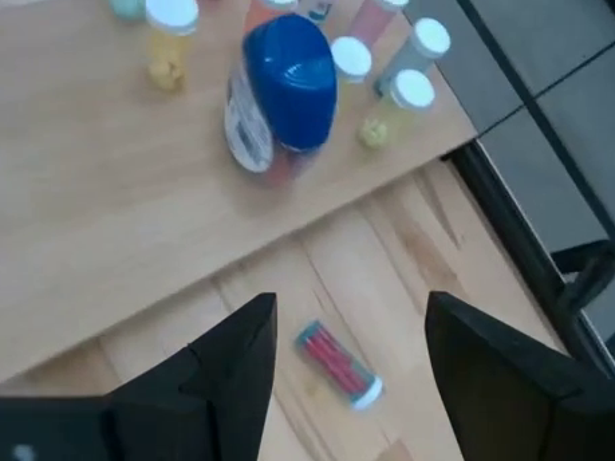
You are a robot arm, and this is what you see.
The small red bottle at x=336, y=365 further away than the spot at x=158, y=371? yes
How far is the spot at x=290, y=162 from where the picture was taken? Approximately 9 inches.
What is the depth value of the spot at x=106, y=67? The camera is 11 inches from the spot at x=106, y=67.
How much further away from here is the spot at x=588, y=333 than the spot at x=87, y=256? Roughly 5 inches farther from the camera.
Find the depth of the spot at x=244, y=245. It's about 10 inches away.
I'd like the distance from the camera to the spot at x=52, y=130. I'd say 10 inches.
